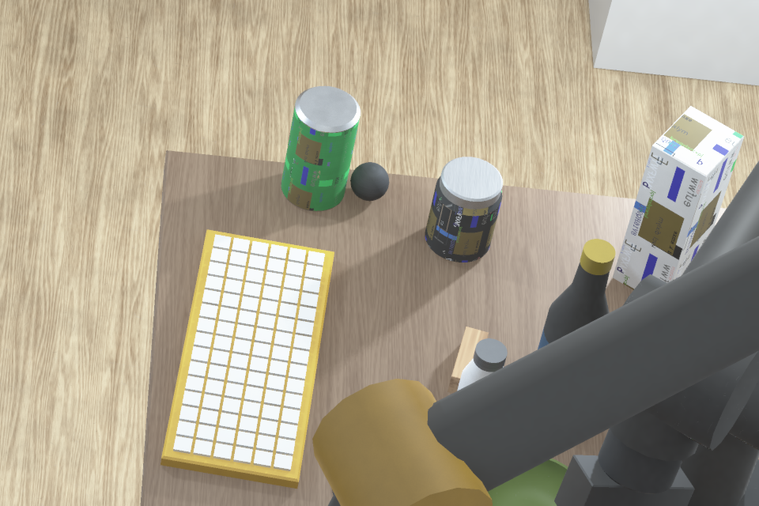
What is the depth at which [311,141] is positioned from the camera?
9.631 feet

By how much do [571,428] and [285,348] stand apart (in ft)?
3.19

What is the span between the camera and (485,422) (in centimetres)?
189.5

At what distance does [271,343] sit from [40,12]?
1.33 meters

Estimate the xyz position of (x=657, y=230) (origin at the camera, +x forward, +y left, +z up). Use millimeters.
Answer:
(2931, -276, 22)

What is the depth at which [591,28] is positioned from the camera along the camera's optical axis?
13.791 feet

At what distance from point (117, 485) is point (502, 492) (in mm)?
862

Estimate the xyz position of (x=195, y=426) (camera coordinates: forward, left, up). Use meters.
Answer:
(2.774, 0.173, -0.163)

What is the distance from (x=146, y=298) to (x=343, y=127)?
2.867 ft

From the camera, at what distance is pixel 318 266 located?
293.8 cm

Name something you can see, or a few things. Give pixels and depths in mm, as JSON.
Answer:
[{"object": "ball", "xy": [369, 181], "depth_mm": 3002}, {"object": "box", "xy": [677, 198], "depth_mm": 2889}]

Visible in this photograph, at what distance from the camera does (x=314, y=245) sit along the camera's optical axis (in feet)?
9.77

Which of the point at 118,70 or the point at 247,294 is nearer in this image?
the point at 247,294

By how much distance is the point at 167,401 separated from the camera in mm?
2809

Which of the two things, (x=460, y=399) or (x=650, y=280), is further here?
(x=650, y=280)

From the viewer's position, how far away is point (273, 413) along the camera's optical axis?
279.5 centimetres

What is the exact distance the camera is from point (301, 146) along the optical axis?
294.8cm

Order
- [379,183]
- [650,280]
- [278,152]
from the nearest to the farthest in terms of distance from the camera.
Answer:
[650,280]
[379,183]
[278,152]
